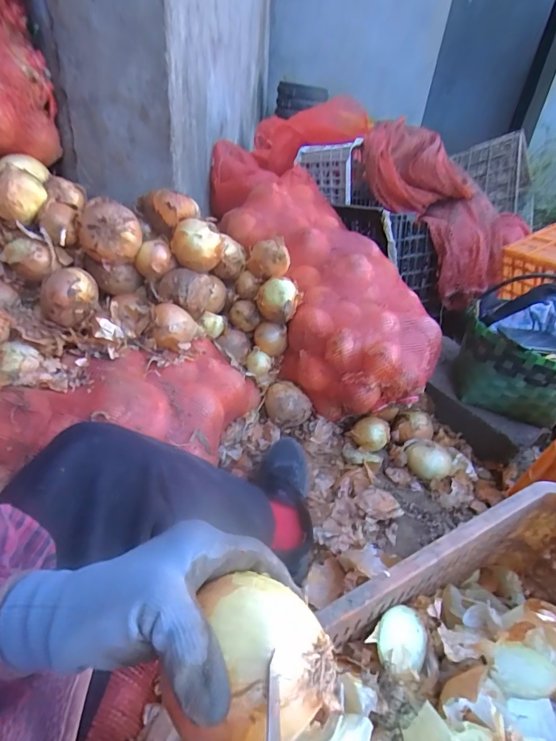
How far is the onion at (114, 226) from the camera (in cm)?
76.4
